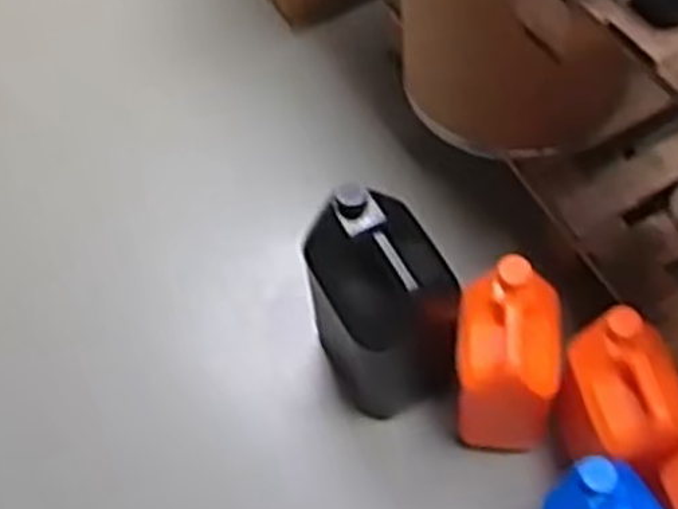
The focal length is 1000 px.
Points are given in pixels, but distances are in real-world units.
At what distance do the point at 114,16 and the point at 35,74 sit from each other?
0.670 feet

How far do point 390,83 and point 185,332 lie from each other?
0.66m

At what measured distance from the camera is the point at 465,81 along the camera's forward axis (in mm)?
1604

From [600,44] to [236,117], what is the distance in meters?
0.98

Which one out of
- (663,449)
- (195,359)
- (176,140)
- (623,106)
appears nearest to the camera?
(663,449)

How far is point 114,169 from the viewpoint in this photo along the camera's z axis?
6.443 feet

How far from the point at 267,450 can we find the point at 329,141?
1.947 ft

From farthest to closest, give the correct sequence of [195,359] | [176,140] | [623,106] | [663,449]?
[176,140] > [195,359] > [623,106] > [663,449]

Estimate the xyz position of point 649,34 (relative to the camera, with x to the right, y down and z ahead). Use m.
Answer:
(0.337, -0.239, 1.081)

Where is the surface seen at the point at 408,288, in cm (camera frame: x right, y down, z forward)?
(9.3, 4.5, 133.5)

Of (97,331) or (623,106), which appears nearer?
(623,106)

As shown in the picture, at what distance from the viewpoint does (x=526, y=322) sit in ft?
4.52

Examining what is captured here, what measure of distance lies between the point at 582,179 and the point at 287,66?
665 mm

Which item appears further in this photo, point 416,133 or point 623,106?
point 416,133

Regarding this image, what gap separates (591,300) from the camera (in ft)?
5.36

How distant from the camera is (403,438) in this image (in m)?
1.64

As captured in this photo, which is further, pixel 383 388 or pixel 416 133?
pixel 416 133

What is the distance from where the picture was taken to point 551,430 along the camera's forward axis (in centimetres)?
152.9

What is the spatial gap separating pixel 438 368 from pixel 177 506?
504 millimetres

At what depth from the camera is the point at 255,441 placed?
5.625 feet

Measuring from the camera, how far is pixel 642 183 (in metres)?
1.65

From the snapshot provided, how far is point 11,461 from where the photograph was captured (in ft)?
5.39

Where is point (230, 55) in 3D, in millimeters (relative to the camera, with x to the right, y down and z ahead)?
(-222, -406, 2048)
